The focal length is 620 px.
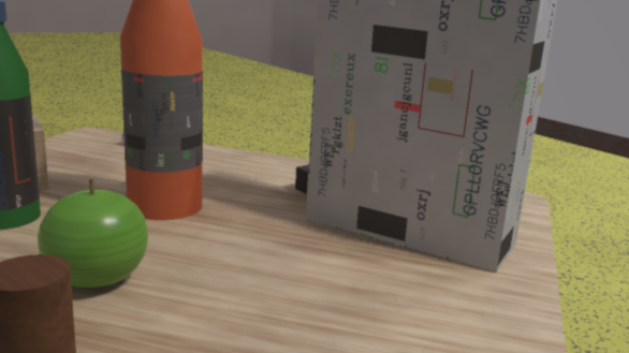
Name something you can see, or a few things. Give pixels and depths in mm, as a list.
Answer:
- box (427, 98): 436 mm
- bottle (162, 77): 468 mm
- cylinder (30, 325): 287 mm

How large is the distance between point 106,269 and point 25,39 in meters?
1.222

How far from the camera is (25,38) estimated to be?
1.443 m

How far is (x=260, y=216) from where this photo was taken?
1.711 feet

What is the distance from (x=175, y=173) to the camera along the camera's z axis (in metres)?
0.494

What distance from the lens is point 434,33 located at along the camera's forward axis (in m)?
0.422

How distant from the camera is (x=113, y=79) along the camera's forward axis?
1048 mm

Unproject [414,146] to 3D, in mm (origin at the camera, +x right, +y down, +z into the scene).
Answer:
(73, -22, 450)

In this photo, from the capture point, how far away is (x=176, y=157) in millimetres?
491

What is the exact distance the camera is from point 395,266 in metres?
0.444

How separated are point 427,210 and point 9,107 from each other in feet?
0.998

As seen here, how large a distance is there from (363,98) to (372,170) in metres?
0.055

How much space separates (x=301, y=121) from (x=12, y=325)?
595 millimetres

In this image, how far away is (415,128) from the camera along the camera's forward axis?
1.463ft

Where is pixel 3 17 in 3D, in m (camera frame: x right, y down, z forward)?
(-0.212, -0.109, 0.446)
